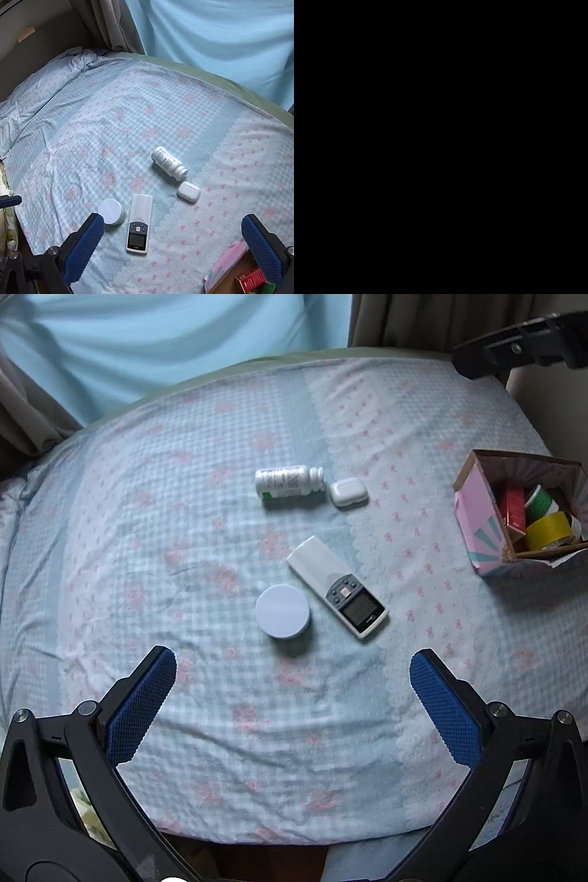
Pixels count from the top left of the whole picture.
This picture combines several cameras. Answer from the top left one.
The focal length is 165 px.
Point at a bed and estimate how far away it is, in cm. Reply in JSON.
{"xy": [117, 126], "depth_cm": 55.3}
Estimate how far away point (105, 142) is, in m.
0.530
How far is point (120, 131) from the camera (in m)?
0.542
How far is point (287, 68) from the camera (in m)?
0.524
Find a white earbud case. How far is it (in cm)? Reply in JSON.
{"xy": [189, 192], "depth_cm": 42.1}
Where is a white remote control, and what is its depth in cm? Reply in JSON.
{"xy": [139, 223], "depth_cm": 39.9}
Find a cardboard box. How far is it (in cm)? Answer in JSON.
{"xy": [227, 293], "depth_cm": 30.2}
